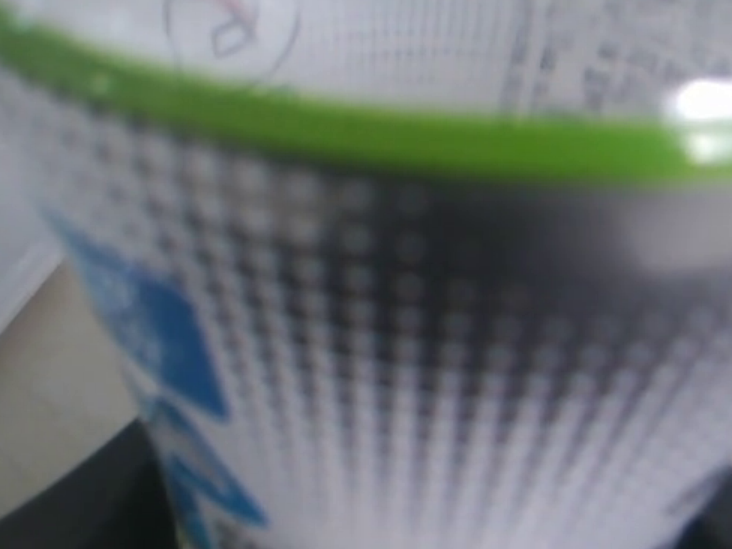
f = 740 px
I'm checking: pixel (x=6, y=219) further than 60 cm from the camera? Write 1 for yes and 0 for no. 0
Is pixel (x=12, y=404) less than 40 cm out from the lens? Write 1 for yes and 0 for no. 1
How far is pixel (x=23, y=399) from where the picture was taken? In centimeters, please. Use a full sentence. Relative to the camera, pixel (x=23, y=399) sits at a depth of 22.4 cm.
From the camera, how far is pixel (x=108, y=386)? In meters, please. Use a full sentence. Relative to the camera, pixel (x=108, y=386) sits at a depth of 0.228 m.
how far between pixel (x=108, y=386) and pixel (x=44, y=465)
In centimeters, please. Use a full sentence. distance from pixel (x=108, y=386) to pixel (x=44, y=465) is roughly 2.9 cm
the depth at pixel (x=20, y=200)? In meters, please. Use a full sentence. In this image, the depth of pixel (x=20, y=200) is roughly 0.295 m.
